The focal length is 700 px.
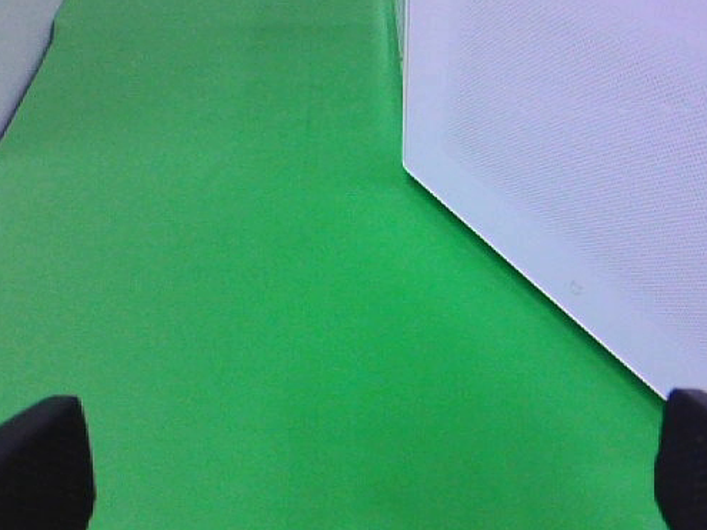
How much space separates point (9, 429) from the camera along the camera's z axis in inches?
4.09

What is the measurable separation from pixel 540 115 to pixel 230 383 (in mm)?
244

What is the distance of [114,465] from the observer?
0.41 metres

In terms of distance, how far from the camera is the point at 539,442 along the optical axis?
40.2 centimetres

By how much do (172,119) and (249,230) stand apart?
164 millimetres

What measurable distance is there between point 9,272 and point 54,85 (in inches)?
9.42

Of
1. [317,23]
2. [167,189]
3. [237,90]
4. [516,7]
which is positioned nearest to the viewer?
[516,7]

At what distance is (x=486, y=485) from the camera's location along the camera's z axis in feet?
1.27

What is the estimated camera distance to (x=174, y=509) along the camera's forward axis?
0.39m

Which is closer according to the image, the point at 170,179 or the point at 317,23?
the point at 170,179

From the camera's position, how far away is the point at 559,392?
42.3 centimetres

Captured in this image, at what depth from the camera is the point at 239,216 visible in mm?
541

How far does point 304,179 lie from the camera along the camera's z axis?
1.860 ft

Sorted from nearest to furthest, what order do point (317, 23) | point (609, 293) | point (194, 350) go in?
1. point (609, 293)
2. point (194, 350)
3. point (317, 23)

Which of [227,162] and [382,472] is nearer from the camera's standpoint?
[382,472]

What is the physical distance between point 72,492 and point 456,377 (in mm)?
339

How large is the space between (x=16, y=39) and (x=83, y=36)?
0.07 m

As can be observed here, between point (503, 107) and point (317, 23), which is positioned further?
point (317, 23)

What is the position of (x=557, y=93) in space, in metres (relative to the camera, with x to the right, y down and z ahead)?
(0.109, -0.091, 0.373)

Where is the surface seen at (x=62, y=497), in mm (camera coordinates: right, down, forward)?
(-45, 36, 111)

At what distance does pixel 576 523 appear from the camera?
36.9 centimetres

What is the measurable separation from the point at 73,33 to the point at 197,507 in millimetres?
544

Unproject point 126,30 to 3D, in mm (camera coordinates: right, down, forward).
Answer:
(-232, -240, 734)
